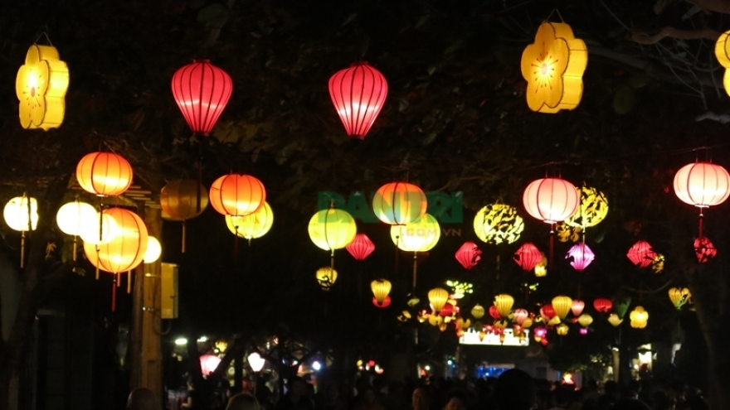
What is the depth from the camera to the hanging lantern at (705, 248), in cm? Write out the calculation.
Opposite edges: (705, 236), (705, 262)
True size across the view ≈ 30.1 cm
Apparent size = 262 − 236 = 26 px
Focal length ≈ 1060 px
Distance = focal length × true size ÷ apparent size = 1060 × 30.1 ÷ 26 = 1227.2 cm
